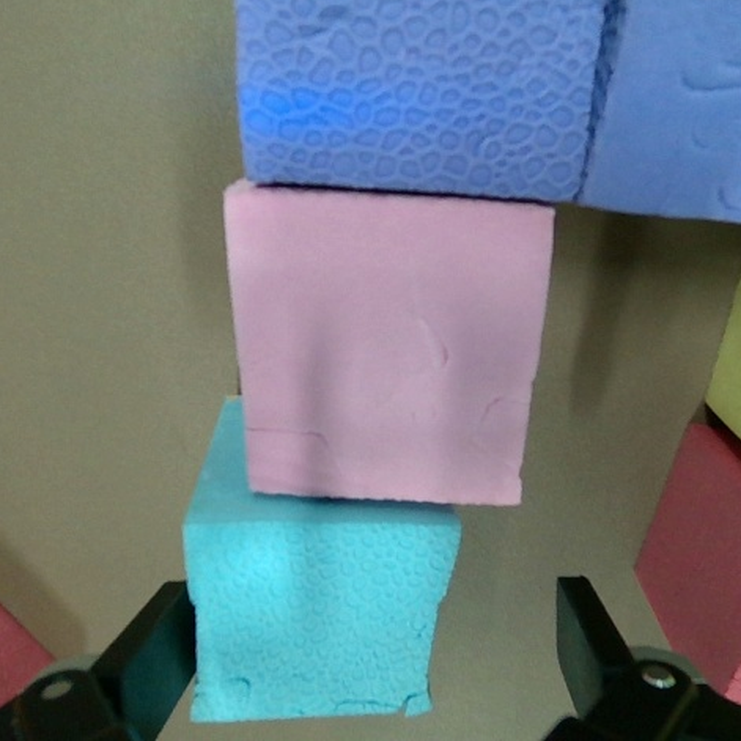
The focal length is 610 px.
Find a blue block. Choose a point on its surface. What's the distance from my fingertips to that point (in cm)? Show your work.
Where the fingertips would meet: at (378, 587), depth ≈ 16.4 cm
Blue block: at (315, 592), depth ≈ 13.2 cm
Ahead = object depth - fingertip depth = 13.2 - 16.4 = -3.2 cm
Right of the fingertips ≈ -1.2 cm
Down from the fingertips ≈ -1.1 cm
Total distance = √(ahead² + right² + down²) = √((-3.2)² + (-1.2)² + (-1.1)²) = 3.6 cm
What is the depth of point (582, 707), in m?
0.12
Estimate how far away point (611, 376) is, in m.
0.18
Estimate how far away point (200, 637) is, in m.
0.13
